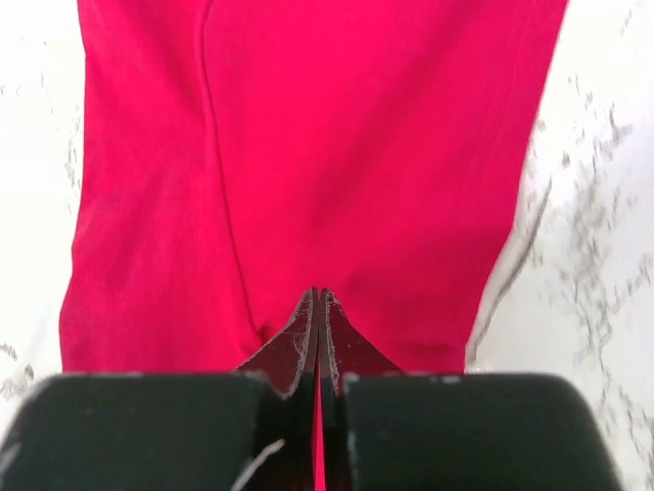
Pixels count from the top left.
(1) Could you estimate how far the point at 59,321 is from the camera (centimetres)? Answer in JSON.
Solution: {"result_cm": 23.4}
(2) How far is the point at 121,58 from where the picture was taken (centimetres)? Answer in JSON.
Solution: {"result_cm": 22.7}
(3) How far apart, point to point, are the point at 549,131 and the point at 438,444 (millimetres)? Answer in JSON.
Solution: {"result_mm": 178}
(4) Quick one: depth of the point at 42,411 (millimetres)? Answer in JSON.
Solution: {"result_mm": 32}
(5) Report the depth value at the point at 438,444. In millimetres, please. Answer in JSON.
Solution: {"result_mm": 30}
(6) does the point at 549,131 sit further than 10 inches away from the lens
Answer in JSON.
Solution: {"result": false}
